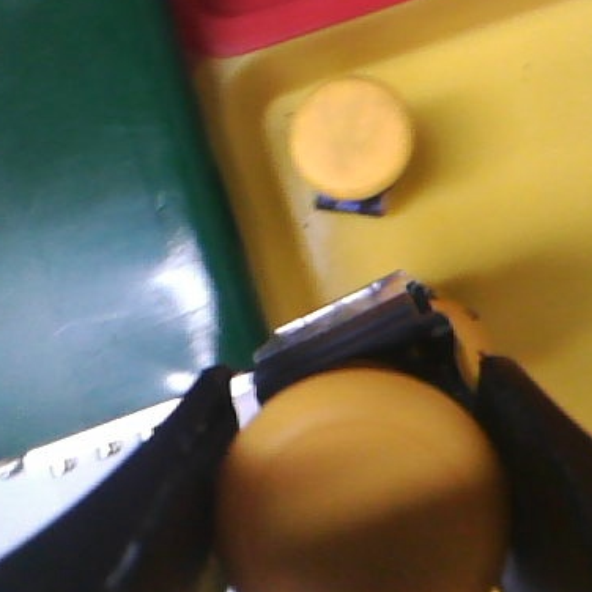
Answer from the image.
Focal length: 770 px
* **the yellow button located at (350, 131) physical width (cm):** 4
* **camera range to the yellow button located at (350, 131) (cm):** 24
